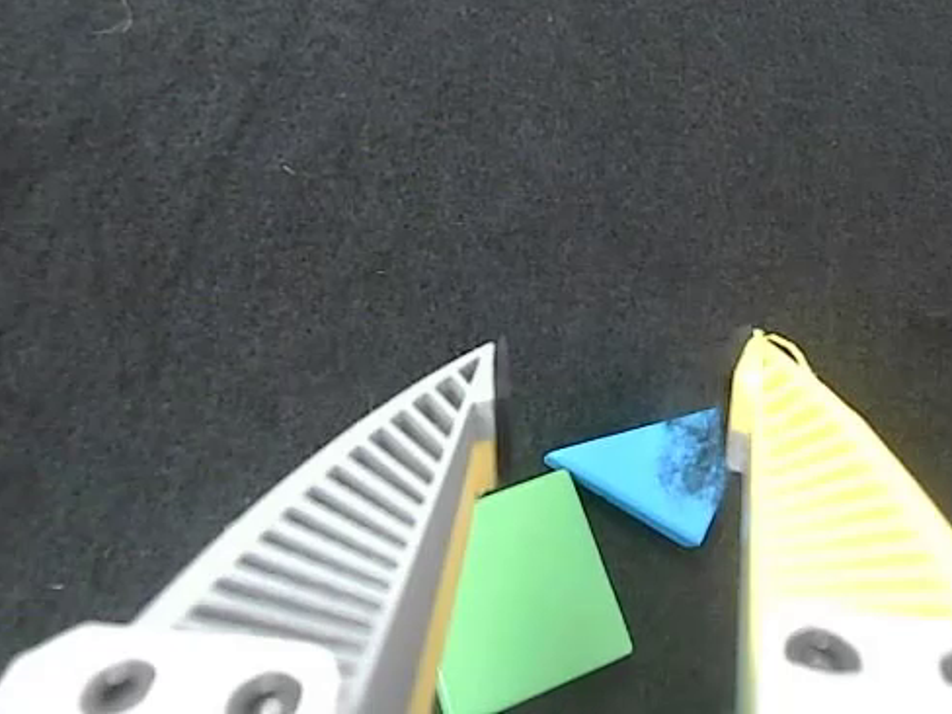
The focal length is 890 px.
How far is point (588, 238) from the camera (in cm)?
20.2
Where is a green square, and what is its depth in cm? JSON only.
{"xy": [527, 607], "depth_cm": 15.9}
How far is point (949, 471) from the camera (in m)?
0.194
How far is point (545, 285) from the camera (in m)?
0.196
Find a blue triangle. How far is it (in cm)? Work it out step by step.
Location: (644, 475)
Endpoints: (631, 430), (658, 534)
Apparent span = sqrt((658 - 631)^2 + (534 - 430)^2) = 107 px
Physical span: about 2.0 cm
Distance = focal length * physical span / apparent span = 890 * 2.0 / 107 = 16.6 cm
